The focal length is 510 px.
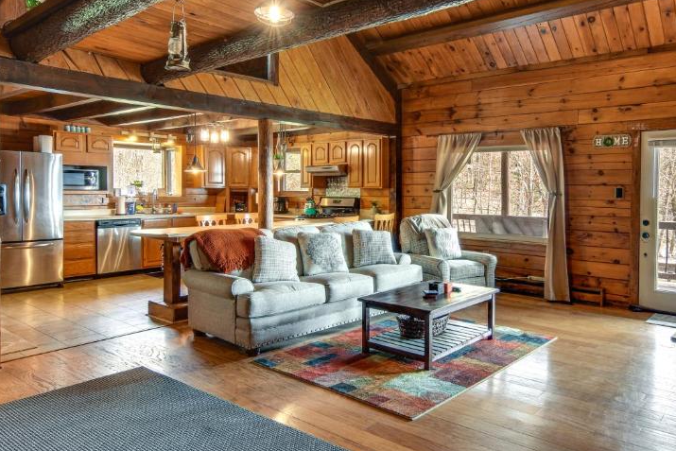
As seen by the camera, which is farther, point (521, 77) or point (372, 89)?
point (372, 89)

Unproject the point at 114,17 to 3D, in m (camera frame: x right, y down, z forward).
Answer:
(-1.28, -1.21, 3.05)

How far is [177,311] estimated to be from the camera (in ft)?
17.4

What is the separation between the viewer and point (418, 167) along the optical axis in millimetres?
7401

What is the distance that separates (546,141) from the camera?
587 centimetres

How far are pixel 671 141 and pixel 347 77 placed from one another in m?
4.02

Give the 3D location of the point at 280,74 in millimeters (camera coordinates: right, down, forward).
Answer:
(-669, -1802, 6066)

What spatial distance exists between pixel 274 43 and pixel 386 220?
3744mm

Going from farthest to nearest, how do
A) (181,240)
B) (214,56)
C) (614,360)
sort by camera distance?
(181,240) → (214,56) → (614,360)

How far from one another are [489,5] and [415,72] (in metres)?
1.63

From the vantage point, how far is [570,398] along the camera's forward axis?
316 cm

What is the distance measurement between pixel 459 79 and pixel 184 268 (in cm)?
430

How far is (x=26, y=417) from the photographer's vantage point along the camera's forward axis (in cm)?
323

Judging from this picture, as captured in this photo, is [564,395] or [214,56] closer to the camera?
[564,395]

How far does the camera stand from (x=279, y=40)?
4050mm

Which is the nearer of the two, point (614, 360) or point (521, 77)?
point (614, 360)

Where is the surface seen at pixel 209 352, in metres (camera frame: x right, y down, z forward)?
(-1.04, 1.03, 4.33)

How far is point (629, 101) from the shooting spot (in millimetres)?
5278

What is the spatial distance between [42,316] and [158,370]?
2412 millimetres

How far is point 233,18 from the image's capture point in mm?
4431

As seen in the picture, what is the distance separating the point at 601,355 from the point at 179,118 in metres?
6.36

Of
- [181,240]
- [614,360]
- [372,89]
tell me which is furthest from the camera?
[372,89]

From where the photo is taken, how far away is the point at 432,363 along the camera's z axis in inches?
149
